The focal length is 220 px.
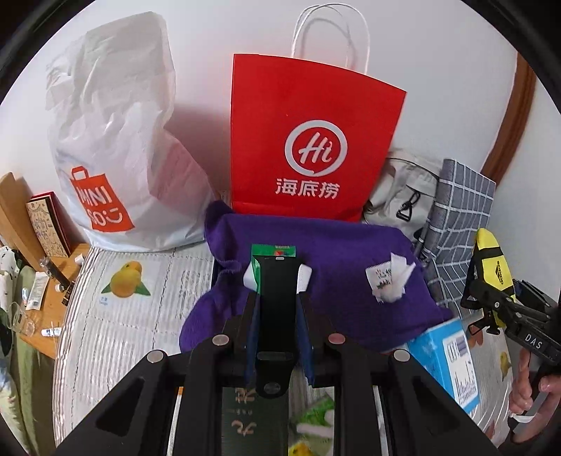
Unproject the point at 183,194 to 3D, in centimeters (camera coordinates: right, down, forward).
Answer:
(-12.0, -6.4, 25.5)

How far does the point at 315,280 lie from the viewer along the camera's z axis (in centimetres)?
31.1

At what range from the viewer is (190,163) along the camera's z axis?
0.258m

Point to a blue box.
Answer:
[449, 358]

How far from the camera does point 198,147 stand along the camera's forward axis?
1.149 feet

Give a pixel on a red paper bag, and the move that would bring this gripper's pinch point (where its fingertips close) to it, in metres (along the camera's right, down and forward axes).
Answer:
(316, 140), offset (0.051, -0.168, 0.123)

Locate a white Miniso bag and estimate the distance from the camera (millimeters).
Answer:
[112, 140], 145 millimeters

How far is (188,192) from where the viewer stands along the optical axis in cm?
26.3

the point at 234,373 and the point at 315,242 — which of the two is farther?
the point at 315,242

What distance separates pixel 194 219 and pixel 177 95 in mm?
224

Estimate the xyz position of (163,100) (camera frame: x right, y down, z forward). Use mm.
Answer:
(-111, -141, 155)

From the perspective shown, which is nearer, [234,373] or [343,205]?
[234,373]

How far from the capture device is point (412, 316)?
0.890ft

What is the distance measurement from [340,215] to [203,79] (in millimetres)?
331

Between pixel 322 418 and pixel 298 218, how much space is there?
28.7 cm

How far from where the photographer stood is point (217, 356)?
67 mm

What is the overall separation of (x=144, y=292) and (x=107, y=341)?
0.095 meters

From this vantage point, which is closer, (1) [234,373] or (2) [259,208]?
(1) [234,373]

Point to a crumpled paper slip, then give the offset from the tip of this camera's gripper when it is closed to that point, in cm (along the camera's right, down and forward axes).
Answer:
[389, 281], offset (18.2, 2.5, 17.9)

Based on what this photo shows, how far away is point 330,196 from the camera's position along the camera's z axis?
0.323 metres

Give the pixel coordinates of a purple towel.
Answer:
(344,260)

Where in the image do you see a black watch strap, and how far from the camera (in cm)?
(279, 288), 11.8 cm

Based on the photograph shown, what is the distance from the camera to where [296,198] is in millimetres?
324
